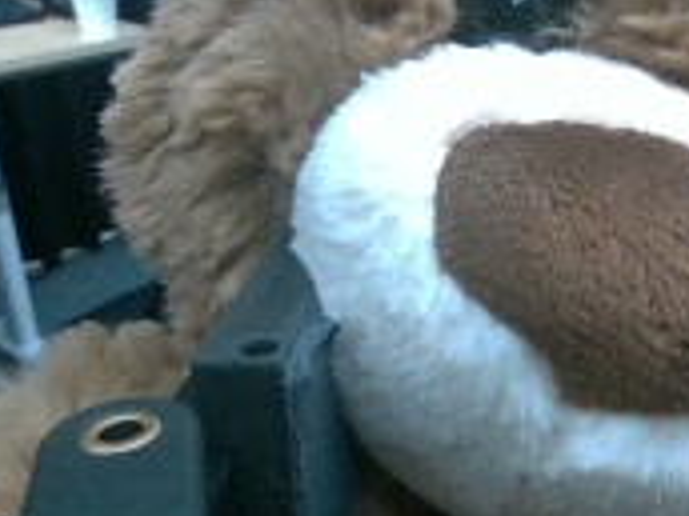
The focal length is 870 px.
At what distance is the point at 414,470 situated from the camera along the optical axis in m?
0.084

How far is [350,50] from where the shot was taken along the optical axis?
93mm

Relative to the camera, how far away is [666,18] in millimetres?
84

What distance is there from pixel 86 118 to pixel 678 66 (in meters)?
2.289

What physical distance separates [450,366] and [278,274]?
21mm

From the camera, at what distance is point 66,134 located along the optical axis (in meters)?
2.234

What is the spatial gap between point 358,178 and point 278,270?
1.3 centimetres

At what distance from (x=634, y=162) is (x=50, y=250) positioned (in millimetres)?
2355

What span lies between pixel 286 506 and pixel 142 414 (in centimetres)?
1.4

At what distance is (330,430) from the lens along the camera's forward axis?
0.084 m

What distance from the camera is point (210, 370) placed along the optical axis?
3.03 inches

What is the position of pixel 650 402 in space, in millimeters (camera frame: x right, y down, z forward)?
(27, 13, 73)

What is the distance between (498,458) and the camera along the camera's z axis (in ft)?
0.256

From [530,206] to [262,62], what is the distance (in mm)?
37

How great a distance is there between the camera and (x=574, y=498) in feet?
0.251

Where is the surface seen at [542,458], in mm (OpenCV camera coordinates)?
(18, 18, 77)

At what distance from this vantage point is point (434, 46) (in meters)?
0.091

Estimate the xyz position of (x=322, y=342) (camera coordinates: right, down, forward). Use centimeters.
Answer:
(-0.2, 0.8, 8.2)

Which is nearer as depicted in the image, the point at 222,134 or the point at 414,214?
the point at 414,214
